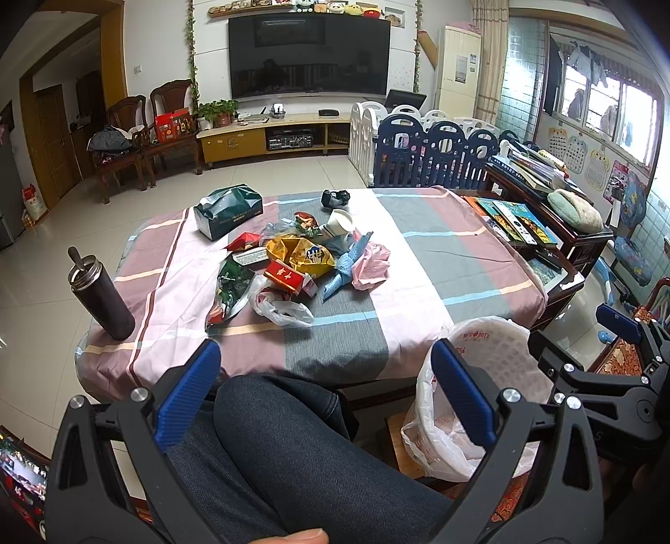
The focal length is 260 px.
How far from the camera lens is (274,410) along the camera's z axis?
24.3cm

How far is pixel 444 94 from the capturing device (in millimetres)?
2081

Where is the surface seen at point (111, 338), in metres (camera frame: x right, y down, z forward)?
(-0.400, 0.131, 0.347)

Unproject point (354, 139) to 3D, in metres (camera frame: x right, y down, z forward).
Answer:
(0.263, -1.133, 2.052)

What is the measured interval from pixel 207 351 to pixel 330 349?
11.25 inches

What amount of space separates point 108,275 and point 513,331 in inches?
27.83

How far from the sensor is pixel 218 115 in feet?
6.490

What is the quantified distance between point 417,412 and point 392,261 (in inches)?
12.00

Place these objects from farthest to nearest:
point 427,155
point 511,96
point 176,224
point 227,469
point 511,96 → point 427,155 → point 176,224 → point 227,469

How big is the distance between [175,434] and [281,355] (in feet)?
0.988

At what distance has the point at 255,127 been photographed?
202.7 centimetres

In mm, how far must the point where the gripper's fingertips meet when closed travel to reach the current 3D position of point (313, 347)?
252

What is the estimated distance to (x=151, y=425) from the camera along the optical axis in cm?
5.8

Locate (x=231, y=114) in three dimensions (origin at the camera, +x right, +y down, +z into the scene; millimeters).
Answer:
(-909, -1513, 2081)

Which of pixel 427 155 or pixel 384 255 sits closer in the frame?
pixel 384 255

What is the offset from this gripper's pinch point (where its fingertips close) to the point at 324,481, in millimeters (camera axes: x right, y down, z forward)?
(1, 162, 48)

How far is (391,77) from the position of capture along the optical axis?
221.5 centimetres

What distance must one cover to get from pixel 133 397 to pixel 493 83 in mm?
3424

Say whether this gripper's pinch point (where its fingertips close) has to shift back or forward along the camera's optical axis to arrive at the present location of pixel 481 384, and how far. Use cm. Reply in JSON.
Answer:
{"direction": "back", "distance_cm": 6.0}

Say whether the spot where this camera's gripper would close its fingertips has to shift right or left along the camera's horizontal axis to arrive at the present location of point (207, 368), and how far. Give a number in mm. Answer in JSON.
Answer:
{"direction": "left", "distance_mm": 51}

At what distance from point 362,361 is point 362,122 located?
190.1cm

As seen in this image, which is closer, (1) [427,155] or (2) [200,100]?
(1) [427,155]

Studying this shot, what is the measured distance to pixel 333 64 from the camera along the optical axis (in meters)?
2.048

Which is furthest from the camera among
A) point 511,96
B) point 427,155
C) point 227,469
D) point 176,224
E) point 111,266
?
point 511,96

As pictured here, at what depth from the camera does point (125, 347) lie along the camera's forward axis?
338 mm

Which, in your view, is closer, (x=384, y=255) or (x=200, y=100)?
(x=384, y=255)

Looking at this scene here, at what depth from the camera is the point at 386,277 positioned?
48.1 centimetres
